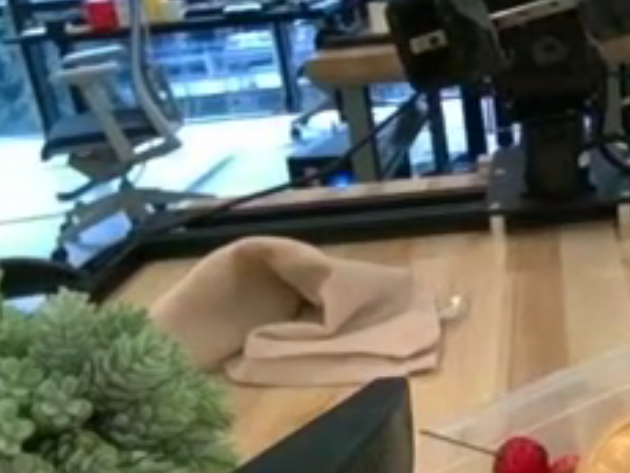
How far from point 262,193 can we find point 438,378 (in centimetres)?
45.2

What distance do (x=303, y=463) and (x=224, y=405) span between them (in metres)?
0.289

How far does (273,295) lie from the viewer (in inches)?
23.17

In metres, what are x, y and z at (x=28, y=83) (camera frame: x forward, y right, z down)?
(5.211, -1.467, -0.807)

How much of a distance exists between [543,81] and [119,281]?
38.4 centimetres

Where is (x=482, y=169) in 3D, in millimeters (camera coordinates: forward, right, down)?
(919, 175, -70)

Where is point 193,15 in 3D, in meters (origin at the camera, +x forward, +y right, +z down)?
(4.274, -0.517, -0.999)

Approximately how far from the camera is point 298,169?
294.3 cm

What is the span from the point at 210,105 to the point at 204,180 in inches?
21.62

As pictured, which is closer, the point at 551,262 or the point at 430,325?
the point at 430,325

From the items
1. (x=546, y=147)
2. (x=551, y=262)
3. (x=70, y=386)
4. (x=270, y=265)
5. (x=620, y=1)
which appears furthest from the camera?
(x=546, y=147)

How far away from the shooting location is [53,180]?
485.4 centimetres

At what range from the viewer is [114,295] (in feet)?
2.484

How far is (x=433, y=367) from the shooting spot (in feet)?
1.741

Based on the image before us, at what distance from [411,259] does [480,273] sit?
0.075 metres

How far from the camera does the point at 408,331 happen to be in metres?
0.559

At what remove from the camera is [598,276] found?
616 mm

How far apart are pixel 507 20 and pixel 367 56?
160.5 centimetres

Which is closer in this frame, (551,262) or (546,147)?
(551,262)

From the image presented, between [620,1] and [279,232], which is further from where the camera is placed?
[279,232]

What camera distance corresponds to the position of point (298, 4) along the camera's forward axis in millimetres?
4154

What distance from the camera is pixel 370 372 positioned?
0.536 meters

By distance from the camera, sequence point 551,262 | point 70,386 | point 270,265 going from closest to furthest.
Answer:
point 70,386, point 270,265, point 551,262
